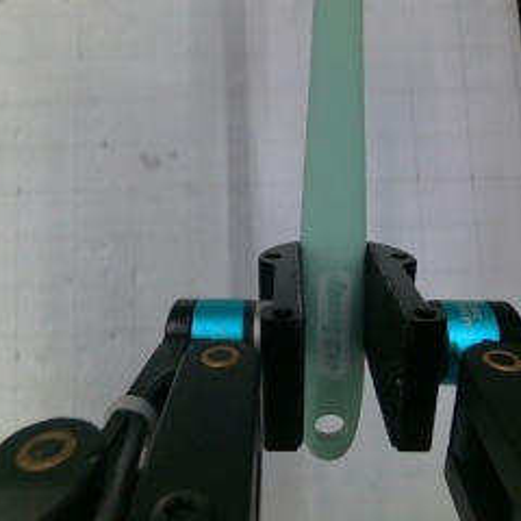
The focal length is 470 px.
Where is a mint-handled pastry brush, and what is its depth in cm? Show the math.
Position in the image: (333, 235)
Edge pixels: (302, 230), (363, 230)
Apparent span = 363 - 302 = 61 px
Physical span ≈ 1.2 cm
Depth = focal length × physical span / apparent span = 470 × 1.2 / 61 = 9.2 cm
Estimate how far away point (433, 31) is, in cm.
20.5
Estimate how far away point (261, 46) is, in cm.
20.3
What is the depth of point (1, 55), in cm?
20.1
